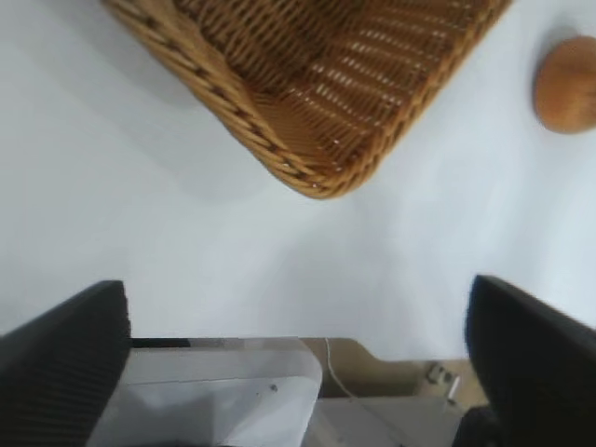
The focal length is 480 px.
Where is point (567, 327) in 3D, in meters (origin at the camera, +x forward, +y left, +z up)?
(0.092, -0.050, -0.022)

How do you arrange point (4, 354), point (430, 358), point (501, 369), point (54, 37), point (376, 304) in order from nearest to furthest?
1. point (4, 354)
2. point (501, 369)
3. point (54, 37)
4. point (376, 304)
5. point (430, 358)

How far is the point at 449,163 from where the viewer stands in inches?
16.61

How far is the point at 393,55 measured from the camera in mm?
282

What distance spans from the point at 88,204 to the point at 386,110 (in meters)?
0.173

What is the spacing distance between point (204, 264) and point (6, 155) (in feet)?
0.424

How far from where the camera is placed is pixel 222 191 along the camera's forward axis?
1.012 feet

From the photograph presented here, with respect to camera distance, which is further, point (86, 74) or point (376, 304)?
point (376, 304)

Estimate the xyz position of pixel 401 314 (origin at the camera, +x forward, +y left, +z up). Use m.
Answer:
(0.455, -0.092, -0.097)

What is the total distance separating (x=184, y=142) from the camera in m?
0.286

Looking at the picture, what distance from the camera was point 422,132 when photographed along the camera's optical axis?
1.296 feet

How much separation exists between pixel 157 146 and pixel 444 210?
0.268m

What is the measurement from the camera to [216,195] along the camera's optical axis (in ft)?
1.009

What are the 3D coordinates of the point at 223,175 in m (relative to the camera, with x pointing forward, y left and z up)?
(0.305, 0.051, 0.023)

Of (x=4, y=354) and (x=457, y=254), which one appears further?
(x=457, y=254)

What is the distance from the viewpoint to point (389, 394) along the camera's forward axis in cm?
177.2

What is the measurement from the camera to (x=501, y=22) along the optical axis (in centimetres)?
40.1

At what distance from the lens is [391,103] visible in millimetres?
262

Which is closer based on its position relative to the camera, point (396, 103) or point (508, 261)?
point (396, 103)

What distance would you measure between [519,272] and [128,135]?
44.2 cm

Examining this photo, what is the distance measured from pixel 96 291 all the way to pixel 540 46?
1.461 feet

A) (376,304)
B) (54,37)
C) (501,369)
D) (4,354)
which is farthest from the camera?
(376,304)

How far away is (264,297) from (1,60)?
0.219 m
